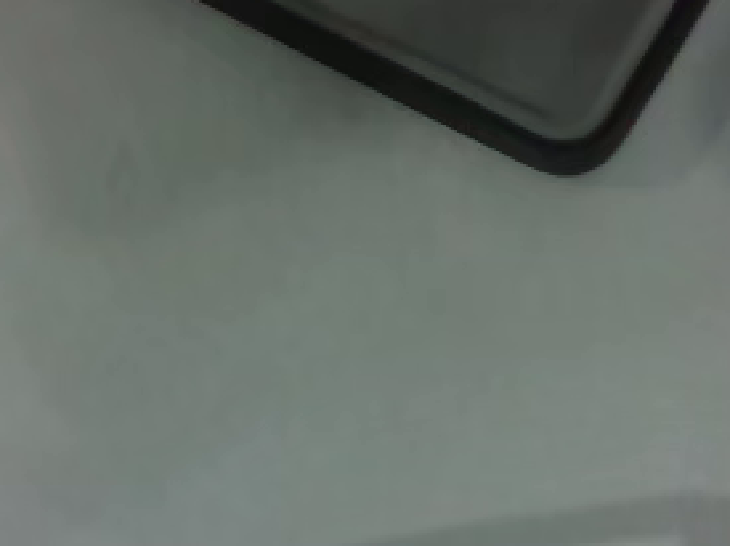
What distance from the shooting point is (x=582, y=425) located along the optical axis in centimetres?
21.1

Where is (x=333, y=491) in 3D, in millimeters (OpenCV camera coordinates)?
(-4, 29, 215)

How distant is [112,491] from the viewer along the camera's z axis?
22.0cm

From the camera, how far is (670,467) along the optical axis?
0.684 ft

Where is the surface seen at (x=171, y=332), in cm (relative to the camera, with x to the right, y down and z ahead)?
(-2.7, 0.8, 22.3)

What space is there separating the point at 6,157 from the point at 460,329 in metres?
0.071

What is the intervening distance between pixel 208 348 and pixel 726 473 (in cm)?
7.1

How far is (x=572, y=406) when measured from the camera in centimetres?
21.2

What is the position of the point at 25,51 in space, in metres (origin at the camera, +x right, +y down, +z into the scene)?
(-0.050, -0.032, 0.236)

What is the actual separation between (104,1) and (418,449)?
0.081 meters

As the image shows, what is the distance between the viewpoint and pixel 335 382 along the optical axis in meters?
0.218

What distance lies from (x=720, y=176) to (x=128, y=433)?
8.8 cm

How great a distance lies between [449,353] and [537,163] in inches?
1.13

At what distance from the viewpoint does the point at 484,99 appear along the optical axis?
21.9cm

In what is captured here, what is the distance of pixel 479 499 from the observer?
211 mm

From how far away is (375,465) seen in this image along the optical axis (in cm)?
21.5

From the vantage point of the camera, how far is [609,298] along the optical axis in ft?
0.704

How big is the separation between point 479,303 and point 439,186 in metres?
0.017
